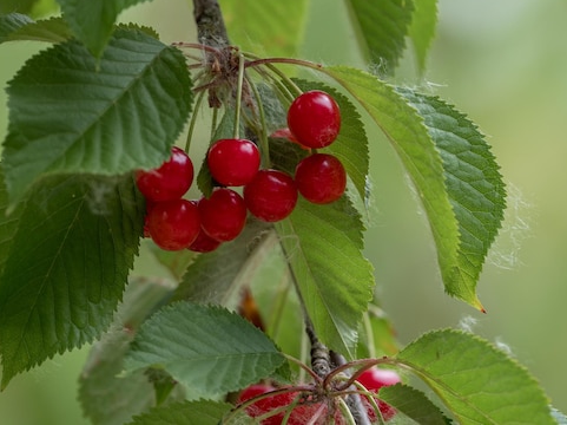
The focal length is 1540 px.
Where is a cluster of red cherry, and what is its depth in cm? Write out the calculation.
Pixel: (244, 172)
Edges: (145, 227), (338, 132)
Size in pixels = √((338 − 145)² + (227 − 132)²) = 215 px
Actual size ≈ 7.6 cm
Distance from the camera = focal length × actual size / size in pixels = 1540 × 7.6 / 215 = 54.4 cm
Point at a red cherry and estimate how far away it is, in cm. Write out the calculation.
Pixel: (314, 118)
Edges: (307, 92), (322, 146)
Size in pixels = √((322 − 307)² + (146 − 92)²) = 56 px
Actual size ≈ 2.0 cm
Distance from the camera = focal length × actual size / size in pixels = 1540 × 2.0 / 56 = 55.0 cm
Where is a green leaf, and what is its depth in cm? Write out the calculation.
Pixel: (416, 168)
Edges: (362, 71), (480, 307)
Size in pixels = √((480 − 362)² + (307 − 71)²) = 264 px
Actual size ≈ 9.0 cm
Distance from the camera = focal length × actual size / size in pixels = 1540 × 9.0 / 264 = 52.5 cm
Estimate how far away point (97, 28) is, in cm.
48.6
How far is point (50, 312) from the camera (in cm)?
53.5
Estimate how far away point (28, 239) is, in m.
0.526
